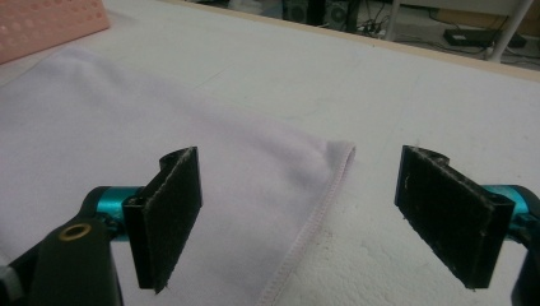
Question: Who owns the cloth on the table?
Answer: The photo doesn't show who owns the cloth, so I can't tell.

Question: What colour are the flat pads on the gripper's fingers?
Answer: The pads on the gripper's fingers are black.

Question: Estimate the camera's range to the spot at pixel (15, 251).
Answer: 0.174 m

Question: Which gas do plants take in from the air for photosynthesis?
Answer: Plants take in carbon dioxide for photosynthesis.

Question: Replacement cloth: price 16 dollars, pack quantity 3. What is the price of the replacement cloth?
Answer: The replacement cloth costs 16 dollars.

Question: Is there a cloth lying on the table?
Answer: Yes, there is.

